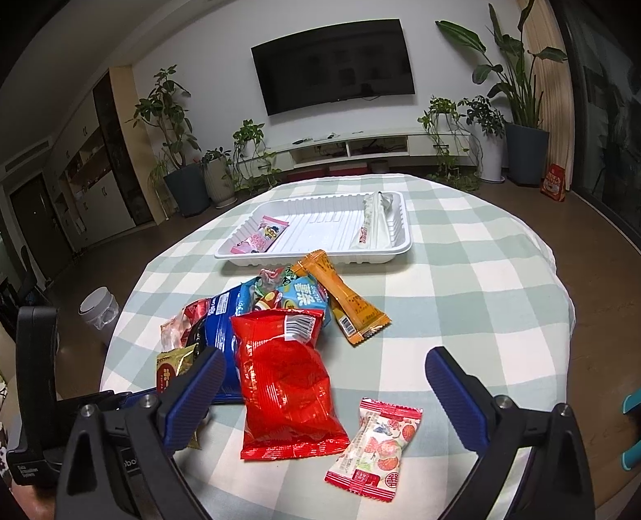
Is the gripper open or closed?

The gripper is open.

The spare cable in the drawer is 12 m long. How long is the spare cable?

12 m

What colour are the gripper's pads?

Dark blue

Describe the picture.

A gripper reaches toward a pile of colourful snack packets and a white tray on a checked tablecloth, with a TV and potted plants in the room behind.

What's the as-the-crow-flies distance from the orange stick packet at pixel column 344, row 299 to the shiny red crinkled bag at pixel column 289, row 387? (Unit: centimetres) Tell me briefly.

Estimated: 10.5 cm.

